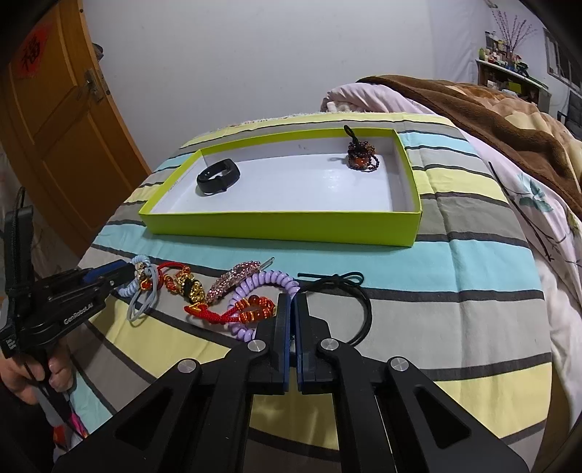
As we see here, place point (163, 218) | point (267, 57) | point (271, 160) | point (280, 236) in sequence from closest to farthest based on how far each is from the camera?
point (280, 236), point (163, 218), point (271, 160), point (267, 57)

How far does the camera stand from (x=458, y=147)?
22.2 centimetres

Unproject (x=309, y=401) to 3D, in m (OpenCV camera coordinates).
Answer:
(0.011, 0.087, 0.102)

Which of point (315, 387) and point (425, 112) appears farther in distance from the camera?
point (425, 112)

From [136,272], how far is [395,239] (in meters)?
0.221

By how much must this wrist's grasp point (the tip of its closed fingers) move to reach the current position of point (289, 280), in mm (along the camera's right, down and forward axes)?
(-1, -12, 22)

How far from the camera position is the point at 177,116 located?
40.83 inches

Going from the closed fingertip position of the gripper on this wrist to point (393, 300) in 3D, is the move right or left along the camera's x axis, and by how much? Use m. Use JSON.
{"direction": "right", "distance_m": 0.066}

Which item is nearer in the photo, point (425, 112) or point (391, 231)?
point (391, 231)

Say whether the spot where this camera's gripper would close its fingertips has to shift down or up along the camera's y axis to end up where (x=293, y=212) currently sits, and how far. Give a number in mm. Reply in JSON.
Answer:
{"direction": "up", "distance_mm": 59}

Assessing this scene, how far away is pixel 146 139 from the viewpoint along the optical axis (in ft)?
3.519

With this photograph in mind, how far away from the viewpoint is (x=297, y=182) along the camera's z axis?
0.234 meters

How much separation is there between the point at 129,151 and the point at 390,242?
1114 mm

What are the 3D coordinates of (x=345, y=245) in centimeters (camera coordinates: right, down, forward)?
(4.3, 0.1, 16.7)

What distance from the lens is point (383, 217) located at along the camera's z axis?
13.6cm

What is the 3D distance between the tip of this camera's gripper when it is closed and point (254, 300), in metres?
0.028

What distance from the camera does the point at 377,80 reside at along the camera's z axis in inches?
19.81

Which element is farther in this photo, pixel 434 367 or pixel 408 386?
pixel 434 367

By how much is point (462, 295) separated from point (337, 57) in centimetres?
143.3

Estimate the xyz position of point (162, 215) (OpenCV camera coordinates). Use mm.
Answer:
(-127, -29, 199)

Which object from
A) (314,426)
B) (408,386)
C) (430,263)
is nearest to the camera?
(408,386)

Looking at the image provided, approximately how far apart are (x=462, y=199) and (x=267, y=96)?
1.261 metres

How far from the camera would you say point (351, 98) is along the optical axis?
20.83 inches

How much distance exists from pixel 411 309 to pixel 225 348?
0.124m

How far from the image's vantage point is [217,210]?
0.762 feet

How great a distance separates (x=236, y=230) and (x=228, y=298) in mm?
59

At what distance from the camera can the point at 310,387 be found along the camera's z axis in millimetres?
64
